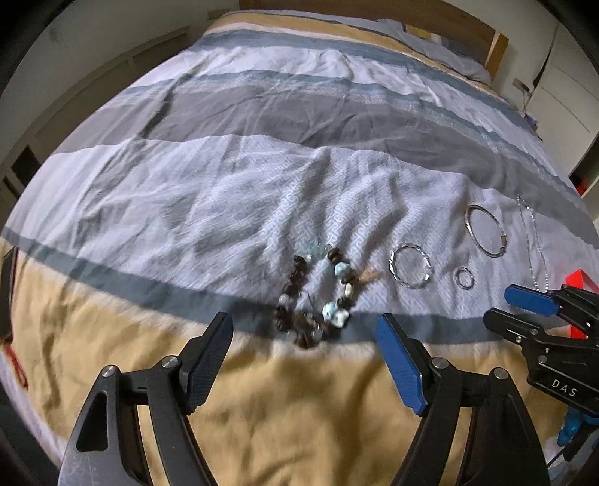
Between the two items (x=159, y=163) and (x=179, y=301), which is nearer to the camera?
(x=179, y=301)

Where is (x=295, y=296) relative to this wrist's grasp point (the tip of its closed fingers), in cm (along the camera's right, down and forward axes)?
(-0.6, -0.6, 2.6)

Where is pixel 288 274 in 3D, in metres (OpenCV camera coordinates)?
(-0.011, 0.014, 0.163)

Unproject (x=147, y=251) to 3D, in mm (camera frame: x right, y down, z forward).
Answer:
(-130, -3, 160)

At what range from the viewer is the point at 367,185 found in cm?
21.0

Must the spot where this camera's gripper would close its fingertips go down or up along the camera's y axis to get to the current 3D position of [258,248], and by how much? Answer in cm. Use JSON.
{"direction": "up", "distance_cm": 3.9}

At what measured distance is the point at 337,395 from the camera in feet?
0.412

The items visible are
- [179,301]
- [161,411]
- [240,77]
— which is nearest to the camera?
[161,411]

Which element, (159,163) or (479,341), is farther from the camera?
(159,163)

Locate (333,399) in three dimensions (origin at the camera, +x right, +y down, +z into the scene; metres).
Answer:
(0.018, 0.091, 0.124)

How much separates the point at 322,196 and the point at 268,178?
0.052m

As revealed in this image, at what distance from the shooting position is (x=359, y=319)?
0.153 meters

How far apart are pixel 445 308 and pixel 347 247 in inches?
3.90

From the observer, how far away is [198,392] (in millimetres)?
67

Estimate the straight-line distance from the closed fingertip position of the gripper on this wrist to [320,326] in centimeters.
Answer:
2.6

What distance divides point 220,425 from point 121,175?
0.271 metres

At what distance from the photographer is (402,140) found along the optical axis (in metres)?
0.259

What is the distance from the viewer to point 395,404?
123mm

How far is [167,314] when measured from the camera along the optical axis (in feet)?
0.466

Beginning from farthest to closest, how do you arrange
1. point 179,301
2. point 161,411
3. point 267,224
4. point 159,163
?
point 159,163 > point 267,224 > point 179,301 > point 161,411

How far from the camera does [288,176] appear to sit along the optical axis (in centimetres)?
20.5

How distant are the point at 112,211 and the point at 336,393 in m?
0.256

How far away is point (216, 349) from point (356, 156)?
0.226 m

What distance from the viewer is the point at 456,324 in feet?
0.516

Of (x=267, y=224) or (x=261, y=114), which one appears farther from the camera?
(x=261, y=114)

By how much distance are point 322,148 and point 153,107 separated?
0.312 m

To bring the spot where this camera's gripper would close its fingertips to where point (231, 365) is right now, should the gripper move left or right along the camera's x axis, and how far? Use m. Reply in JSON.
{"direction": "left", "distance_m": 0.047}
